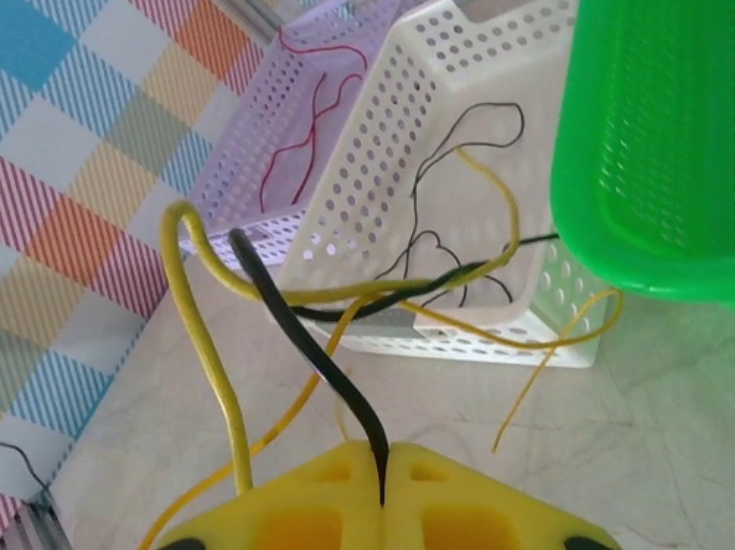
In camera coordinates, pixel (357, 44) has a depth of 704 mm.
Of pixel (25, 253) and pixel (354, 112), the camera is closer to pixel (354, 112).
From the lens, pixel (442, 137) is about 499 mm away.
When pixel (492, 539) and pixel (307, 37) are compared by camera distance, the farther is pixel (307, 37).
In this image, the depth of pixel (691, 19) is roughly 350 mm.
